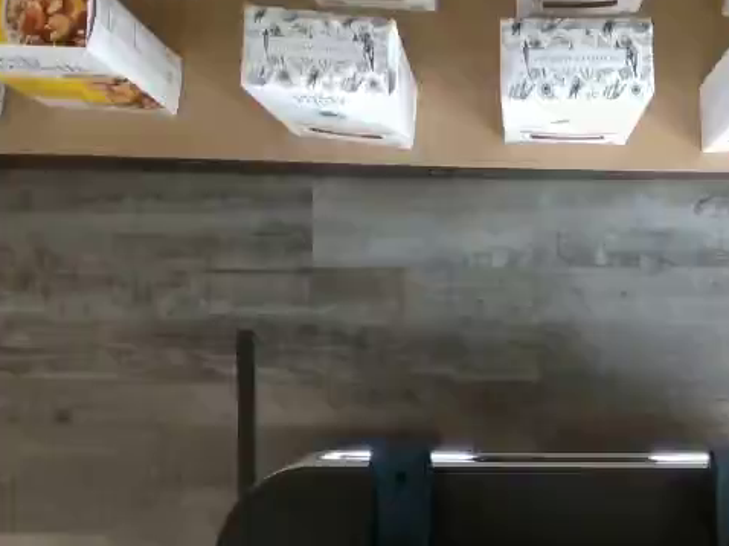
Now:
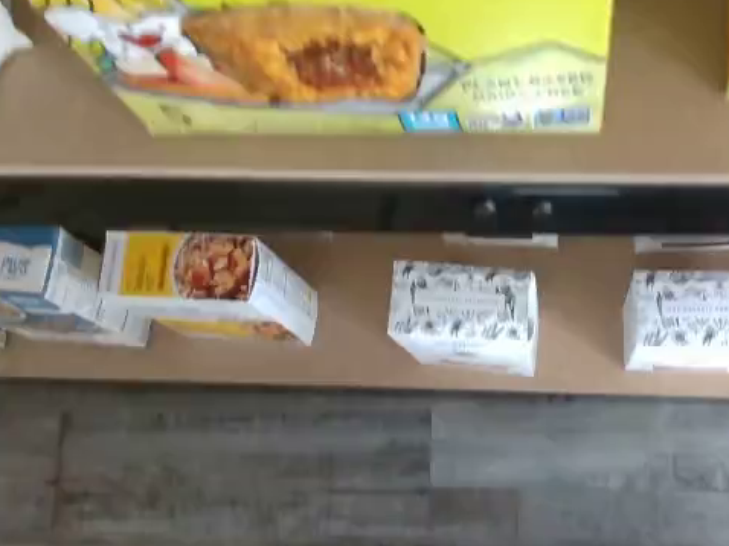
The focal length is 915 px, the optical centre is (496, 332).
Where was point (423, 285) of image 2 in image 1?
[276, 32]
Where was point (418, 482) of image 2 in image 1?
[300, 262]
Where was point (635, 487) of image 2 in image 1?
[518, 265]
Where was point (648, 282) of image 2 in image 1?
[515, 30]
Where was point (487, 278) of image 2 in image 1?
[344, 24]
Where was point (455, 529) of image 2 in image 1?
[339, 308]
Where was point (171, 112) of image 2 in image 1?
out of view
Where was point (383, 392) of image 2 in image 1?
[261, 170]
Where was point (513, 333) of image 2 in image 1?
[373, 85]
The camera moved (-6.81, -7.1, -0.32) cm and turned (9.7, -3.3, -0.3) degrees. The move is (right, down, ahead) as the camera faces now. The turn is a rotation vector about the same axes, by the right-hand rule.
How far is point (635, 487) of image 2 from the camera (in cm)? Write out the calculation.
In image 1: (518, 265)
Lens distortion: small
With the camera's turn undone = (518, 265) rotated by (-9.7, 3.3, 0.3) degrees = (571, 421)
Shift in y = 421 - 487 = -66 px
Pixels from centre = 421 - 332 = 89 px
Depth = (focal length * move down - pixels from centre * move ahead) / shift = (915 * (-7.1) - 89 * (-0.32)) / (-66) = (-6496.5 - (-28.48)) / (-66) = -6468.02 / (-66) = 98.0 cm
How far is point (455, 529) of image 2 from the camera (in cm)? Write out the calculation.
In image 1: (339, 308)
Lens distortion: small
With the camera's turn undone = (339, 308) rotated by (-9.7, 3.3, 0.3) degrees = (391, 463)
Shift in y = 463 - 529 = -66 px
Pixels from centre = 463 - 332 = 131 px
Depth = (focal length * move down - pixels from centre * move ahead) / shift = (915 * (-7.1) - 131 * (-0.32)) / (-66) = (-6496.5 - (-41.92)) / (-66) = -6454.58 / (-66) = 97.8 cm
